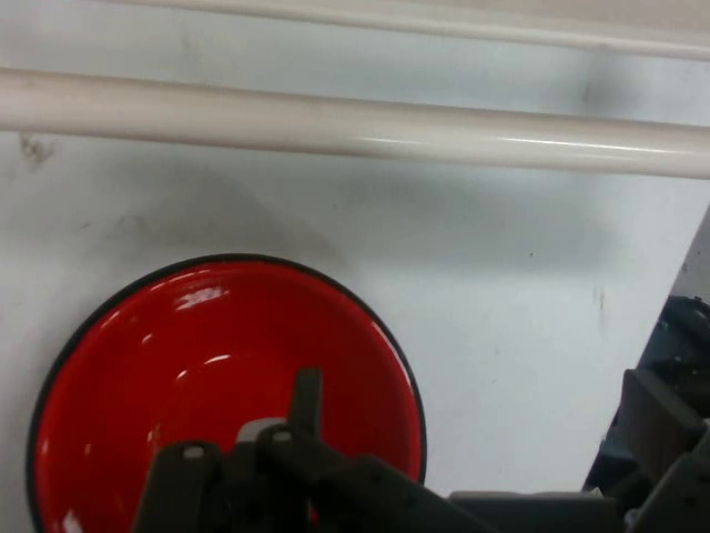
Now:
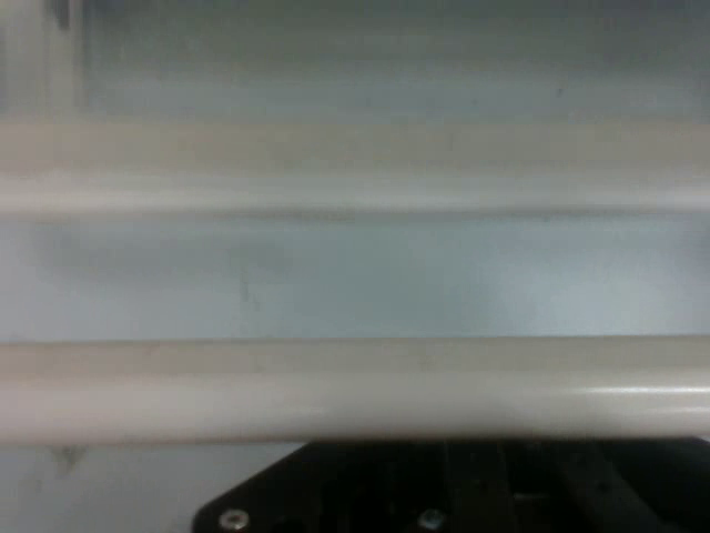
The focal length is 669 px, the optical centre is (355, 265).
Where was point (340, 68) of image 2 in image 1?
out of view
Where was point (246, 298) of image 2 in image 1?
[184, 43]
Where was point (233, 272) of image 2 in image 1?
[173, 20]
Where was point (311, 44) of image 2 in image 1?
out of view
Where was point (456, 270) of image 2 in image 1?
[360, 39]
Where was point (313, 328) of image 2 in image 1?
[240, 74]
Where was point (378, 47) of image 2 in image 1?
out of view
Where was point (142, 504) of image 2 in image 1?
[99, 196]
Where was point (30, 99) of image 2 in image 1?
out of view
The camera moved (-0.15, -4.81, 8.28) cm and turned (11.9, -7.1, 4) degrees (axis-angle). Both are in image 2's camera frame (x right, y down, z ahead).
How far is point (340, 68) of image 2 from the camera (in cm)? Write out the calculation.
Same point in image 1: out of view, so can't triangulate
Estimated depth ~ 32.2 cm
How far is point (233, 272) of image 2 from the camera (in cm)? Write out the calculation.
Same point in image 1: (173, 20)
Lens distortion: small
Corrected for the turn = (173, 20) rotated by (-11.9, 7.1, -4) degrees = (256, 182)
Shift in y = 182 - 272 = -90 px
Pixels from centre = 182 - 265 = -83 px
Depth = (focal length * move down - pixels from centre * move ahead) / shift = (669 * (-4.81) - (-83) * 8.28) / (-90) = (-3217.89 - (-687.24)) / (-90) = -2530.65 / (-90) = 28.1 cm
